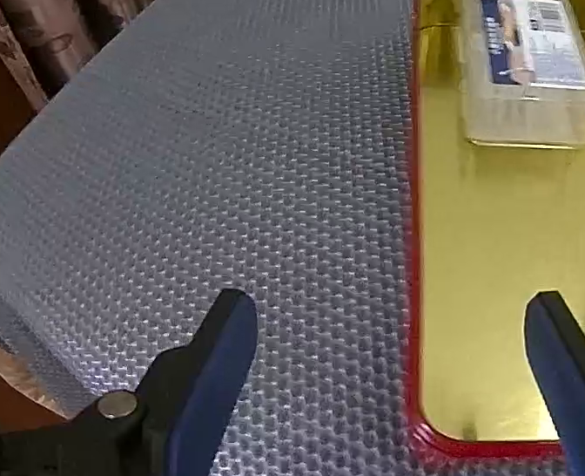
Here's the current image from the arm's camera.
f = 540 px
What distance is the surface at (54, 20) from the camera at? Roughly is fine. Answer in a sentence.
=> It's roughly 0.56 m from the lens.
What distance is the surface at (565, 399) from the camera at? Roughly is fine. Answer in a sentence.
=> It's roughly 0.08 m from the lens.
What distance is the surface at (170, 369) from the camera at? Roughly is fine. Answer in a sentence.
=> It's roughly 0.09 m from the lens.
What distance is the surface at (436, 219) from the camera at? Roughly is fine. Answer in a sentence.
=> It's roughly 0.22 m from the lens.
